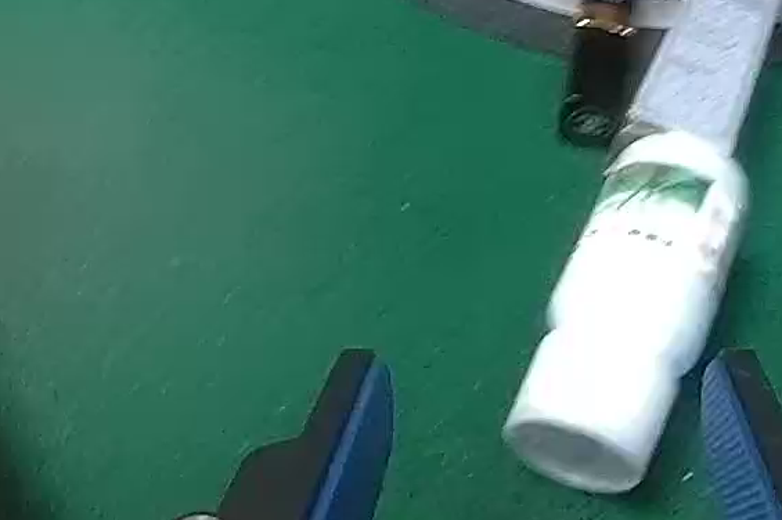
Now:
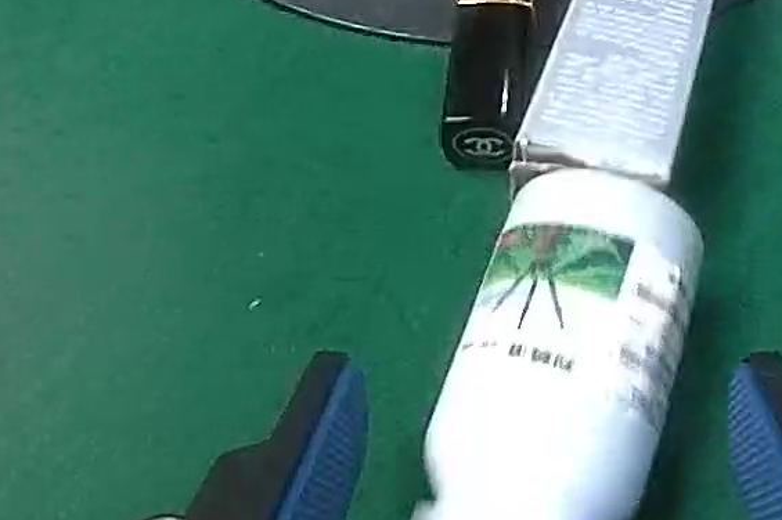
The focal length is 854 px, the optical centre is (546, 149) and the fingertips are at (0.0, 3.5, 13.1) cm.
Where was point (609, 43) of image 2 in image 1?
[694, 63]
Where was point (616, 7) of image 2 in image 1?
[699, 42]
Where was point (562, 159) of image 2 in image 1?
[662, 128]
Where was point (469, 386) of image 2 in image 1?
[595, 257]
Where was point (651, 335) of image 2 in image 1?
[719, 243]
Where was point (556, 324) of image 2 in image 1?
[662, 219]
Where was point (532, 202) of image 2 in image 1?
[641, 150]
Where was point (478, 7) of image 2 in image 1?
[593, 29]
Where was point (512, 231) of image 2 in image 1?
[626, 167]
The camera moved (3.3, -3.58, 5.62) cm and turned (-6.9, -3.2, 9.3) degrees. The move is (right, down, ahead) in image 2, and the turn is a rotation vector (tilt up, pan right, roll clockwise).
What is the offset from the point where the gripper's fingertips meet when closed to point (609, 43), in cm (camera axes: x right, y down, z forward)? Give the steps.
Same point in image 1: (694, 63)
Lens distortion: small
Corrected for the turn = (694, 63) rotated by (6.9, 3.2, -9.3) degrees = (722, -72)
Parallax in y = -72 - 43 = -115 px
Pixels from centre = -72 - 149 = -221 px
Depth = (focal length × move down - pixels from centre × move ahead) / parallax = (854 × (-3.58) - (-221) × 5.62) / (-115) = (-3057.32 - (-1242.02)) / (-115) = -1815.3 / (-115) = 15.8 cm
Right of the camera = (x - centre x) × depth / focal length = (609 - 546) × 15.8 / 854 = 1.2 cm
Down from the camera = (y - centre y) × depth / focal length = (43 - 149) × 15.8 / 854 = -2.0 cm
From the fingertips = (right, down, depth) - fingertips = (1.2, -2.0, 15.8) - (0.0, 3.5, 13.1) = (1.2, -5.5, 2.7) cm
Would closing now pinch that exact spot? no
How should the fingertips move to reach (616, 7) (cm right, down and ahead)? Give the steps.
Same point in image 1: (699, 42)
Lens distortion: small
Corrected for the turn = (699, 42) rotated by (6.9, 3.2, -9.3) degrees = (724, -94)
Parallax in x = 724 - 616 = 108 px
Pixels from centre = 724 - 546 = 178 px
Depth = (focal length × move right - pixels from centre × move ahead) / parallax = (854 × 3.3 - 178 × 5.62) / 108 = (2818.2 - 1000.36) / 108 = 1817.84 / 108 = 16.8 cm
Right of the camera = (x - centre x) × depth / focal length = (616 - 546) × 16.8 / 854 = 1.4 cm
Down from the camera = (y - centre y) × depth / focal length = (7 - 149) × 16.8 / 854 = -2.8 cm
From the fingertips = (right, down, depth) - fingertips = (1.4, -2.8, 16.8) - (0.0, 3.5, 13.1) = (1.4, -6.3, 3.7) cm
Would closing now pinch that exact spot? no
